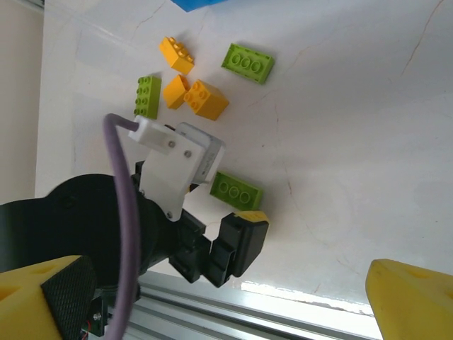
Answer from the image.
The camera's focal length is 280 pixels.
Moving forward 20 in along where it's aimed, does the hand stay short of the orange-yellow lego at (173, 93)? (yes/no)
No

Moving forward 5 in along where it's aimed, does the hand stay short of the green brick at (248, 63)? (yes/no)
Yes

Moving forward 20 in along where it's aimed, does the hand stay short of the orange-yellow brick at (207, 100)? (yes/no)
No

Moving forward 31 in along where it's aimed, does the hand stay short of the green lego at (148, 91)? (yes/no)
No

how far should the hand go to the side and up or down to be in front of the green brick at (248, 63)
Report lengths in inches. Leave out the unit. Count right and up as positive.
+0.9, +1.5

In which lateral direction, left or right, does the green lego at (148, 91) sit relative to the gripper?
left

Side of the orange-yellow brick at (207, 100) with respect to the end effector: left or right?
left

